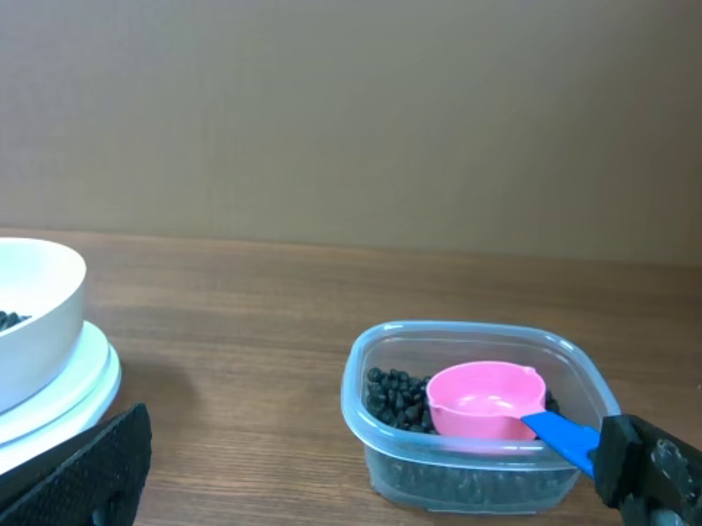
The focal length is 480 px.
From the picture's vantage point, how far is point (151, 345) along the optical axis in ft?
1.411

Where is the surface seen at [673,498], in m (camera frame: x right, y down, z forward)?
(0.051, 0.038, 0.071)

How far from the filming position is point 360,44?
531mm

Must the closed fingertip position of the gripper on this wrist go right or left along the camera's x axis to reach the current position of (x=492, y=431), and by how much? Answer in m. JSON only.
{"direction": "right", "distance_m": 0.074}

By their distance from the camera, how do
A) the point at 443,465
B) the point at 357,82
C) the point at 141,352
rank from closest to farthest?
the point at 443,465, the point at 141,352, the point at 357,82

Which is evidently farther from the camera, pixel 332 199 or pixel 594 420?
pixel 332 199

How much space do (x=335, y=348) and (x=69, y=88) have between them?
0.453 metres

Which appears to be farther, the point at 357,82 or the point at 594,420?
the point at 357,82

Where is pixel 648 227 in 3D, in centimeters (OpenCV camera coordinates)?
(39.1, -4.7, 59.5)

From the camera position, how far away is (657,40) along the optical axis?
50.2 cm

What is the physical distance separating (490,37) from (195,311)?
0.432 metres

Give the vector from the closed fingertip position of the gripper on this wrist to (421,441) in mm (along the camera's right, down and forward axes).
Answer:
(31, 57, 146)

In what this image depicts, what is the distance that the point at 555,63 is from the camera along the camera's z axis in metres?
0.522

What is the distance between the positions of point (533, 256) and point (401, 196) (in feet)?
0.648

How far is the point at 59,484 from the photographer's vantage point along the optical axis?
7.2 centimetres

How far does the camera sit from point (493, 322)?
47.8 cm

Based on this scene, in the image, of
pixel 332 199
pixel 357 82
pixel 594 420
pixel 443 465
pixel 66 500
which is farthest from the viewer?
pixel 332 199

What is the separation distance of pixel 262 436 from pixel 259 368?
75 mm

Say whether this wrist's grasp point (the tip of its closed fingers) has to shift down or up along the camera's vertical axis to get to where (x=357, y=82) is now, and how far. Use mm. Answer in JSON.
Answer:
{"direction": "up", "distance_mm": 244}

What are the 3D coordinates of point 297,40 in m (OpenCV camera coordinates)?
(-0.059, -0.250, 0.534)

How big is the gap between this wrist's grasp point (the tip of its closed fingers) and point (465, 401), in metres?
0.236

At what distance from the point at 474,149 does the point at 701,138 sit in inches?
10.79

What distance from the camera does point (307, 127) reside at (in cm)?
57.6

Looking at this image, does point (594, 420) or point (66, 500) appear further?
point (594, 420)

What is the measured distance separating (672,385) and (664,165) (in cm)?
30.3

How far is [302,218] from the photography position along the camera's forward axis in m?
0.628

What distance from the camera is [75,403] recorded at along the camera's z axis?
1.048 ft
